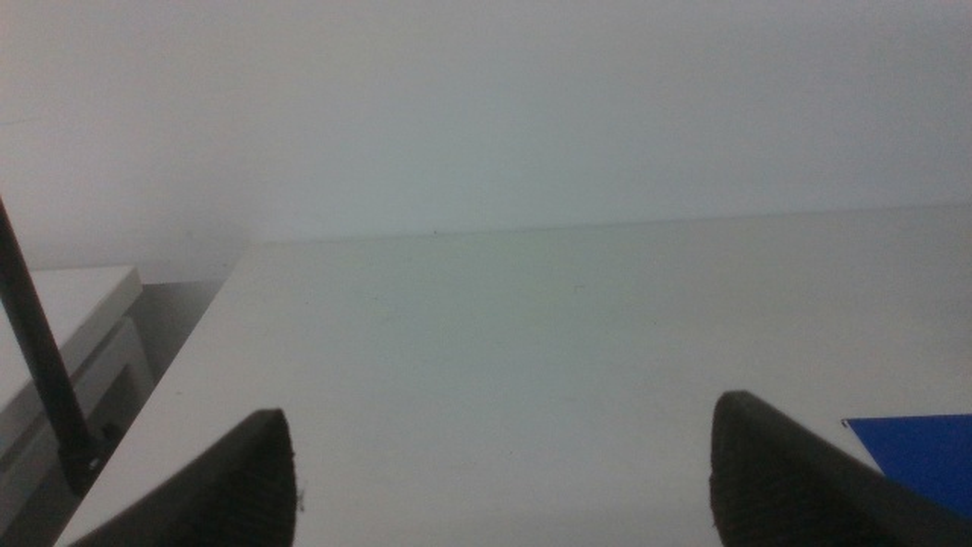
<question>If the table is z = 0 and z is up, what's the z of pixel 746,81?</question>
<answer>about 0.129m</answer>
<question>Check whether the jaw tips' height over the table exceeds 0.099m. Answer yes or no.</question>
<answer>yes</answer>
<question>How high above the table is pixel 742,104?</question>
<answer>about 0.110m</answer>
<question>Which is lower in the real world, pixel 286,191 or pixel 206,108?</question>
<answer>pixel 286,191</answer>
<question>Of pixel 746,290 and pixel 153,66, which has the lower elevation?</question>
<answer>pixel 746,290</answer>
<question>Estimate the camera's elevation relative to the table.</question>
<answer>about 0.244m</answer>
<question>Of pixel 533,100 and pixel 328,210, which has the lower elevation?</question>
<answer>pixel 328,210</answer>
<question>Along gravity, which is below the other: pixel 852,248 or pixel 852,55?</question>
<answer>pixel 852,248</answer>
